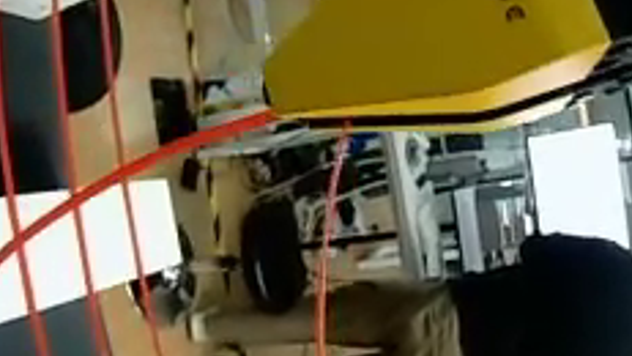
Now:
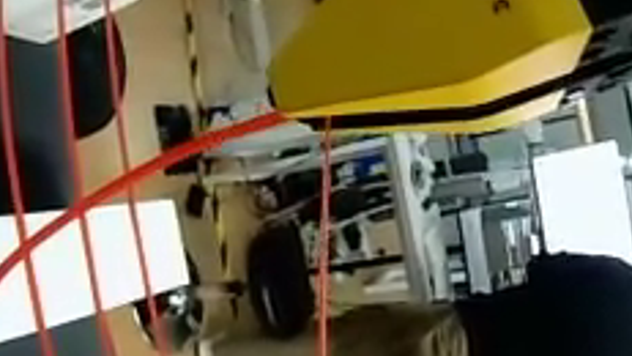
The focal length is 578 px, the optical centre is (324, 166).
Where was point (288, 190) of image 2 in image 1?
[283, 164]
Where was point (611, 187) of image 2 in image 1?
[606, 170]
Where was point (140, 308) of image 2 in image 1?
[133, 285]
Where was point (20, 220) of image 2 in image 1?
[12, 206]
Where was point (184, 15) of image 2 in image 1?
out of view
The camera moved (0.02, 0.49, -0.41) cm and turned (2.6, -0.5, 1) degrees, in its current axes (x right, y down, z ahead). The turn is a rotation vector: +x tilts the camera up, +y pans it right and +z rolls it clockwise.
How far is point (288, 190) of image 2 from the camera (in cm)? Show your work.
In image 1: (283, 164)
Lens distortion: small
Corrected for the turn = (283, 164) rotated by (-2.6, 0.5, -1) degrees = (288, 191)
Parallax in y = 191 - 190 = 1 px, too small to triangulate
Depth by eye ≈ 258.7 cm
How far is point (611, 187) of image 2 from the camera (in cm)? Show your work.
In image 1: (606, 170)
Lens distortion: too large to triangulate
Depth by eye ≈ 193.4 cm
